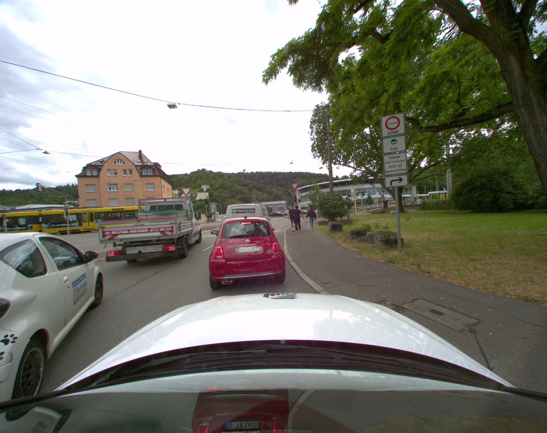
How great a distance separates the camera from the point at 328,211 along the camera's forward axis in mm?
17833

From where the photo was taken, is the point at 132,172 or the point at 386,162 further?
the point at 132,172

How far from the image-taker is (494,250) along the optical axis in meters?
5.18

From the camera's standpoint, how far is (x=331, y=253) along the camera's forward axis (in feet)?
22.3

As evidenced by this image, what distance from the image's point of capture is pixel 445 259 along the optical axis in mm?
4894

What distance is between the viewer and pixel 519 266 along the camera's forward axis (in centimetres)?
403

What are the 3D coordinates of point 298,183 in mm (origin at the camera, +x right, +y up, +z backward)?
(2056, 2992, -19407)

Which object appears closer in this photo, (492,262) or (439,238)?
(492,262)

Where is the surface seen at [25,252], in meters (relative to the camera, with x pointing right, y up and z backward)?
(-2.45, -0.36, -1.99)

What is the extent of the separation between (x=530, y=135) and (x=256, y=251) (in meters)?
6.04

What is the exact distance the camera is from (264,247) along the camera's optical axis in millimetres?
4276

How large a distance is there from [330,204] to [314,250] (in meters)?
10.9

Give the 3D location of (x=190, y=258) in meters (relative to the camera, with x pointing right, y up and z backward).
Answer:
(-2.99, -1.47, -7.08)

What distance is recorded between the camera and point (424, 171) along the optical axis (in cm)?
2167

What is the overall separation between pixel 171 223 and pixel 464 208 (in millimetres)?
28466

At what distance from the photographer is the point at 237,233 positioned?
4453 mm

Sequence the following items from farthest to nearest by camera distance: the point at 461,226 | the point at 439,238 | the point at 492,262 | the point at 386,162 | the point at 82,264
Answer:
the point at 461,226, the point at 439,238, the point at 386,162, the point at 492,262, the point at 82,264

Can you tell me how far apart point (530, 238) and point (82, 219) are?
40.9 m

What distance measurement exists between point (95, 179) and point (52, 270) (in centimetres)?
5562

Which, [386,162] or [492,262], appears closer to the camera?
[492,262]

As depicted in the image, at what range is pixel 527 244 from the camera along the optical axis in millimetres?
5434

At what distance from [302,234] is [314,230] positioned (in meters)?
1.69

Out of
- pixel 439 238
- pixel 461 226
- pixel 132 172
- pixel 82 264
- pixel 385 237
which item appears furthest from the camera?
pixel 132 172
